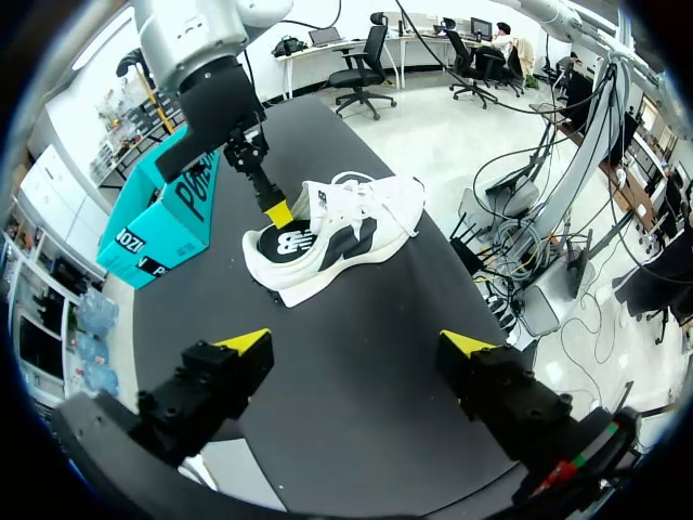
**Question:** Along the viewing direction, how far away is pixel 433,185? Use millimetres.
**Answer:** 1410 mm

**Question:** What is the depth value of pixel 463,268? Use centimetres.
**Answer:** 31.9 cm

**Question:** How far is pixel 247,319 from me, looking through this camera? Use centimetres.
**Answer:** 32.4 cm

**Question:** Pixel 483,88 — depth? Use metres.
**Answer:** 2.326 m

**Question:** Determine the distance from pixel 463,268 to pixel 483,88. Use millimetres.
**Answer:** 3716 mm

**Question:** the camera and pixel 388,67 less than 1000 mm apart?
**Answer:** No

